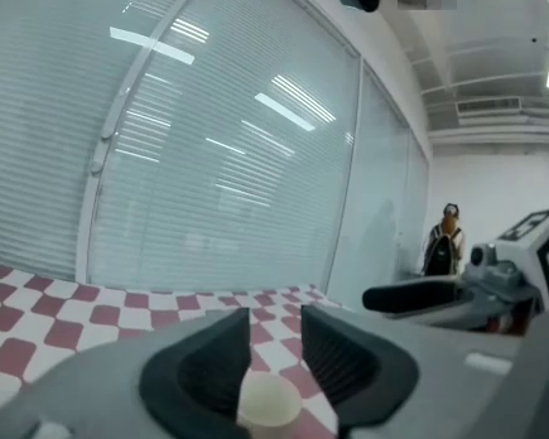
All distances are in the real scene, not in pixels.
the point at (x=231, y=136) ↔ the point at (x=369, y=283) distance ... 5 feet.
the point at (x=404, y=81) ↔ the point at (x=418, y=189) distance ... 4 feet.
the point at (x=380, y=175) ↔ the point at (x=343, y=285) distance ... 3 feet.
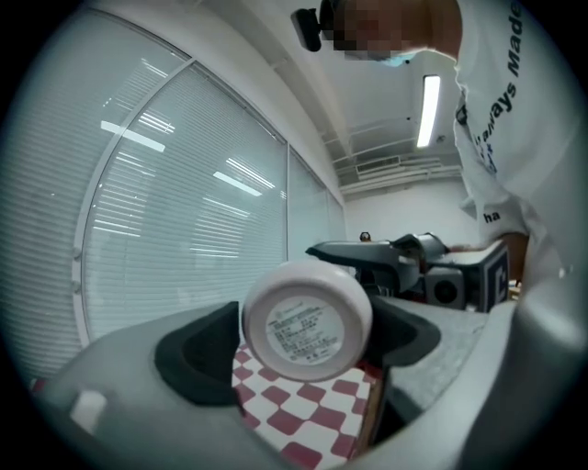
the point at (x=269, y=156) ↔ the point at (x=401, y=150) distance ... 10 feet.
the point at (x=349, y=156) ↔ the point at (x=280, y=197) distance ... 8 feet.
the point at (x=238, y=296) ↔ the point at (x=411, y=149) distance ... 13 feet.
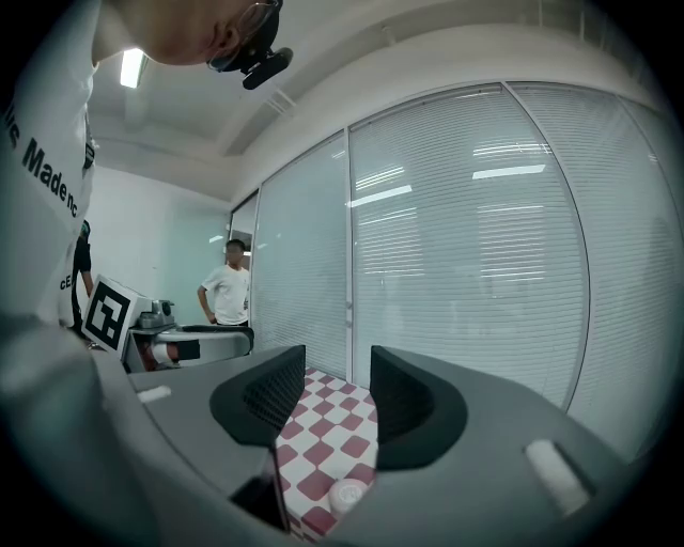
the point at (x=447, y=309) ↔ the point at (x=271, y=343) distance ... 4 feet.
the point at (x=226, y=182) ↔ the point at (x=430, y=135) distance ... 9 feet.
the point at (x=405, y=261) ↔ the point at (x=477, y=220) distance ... 1 foot.
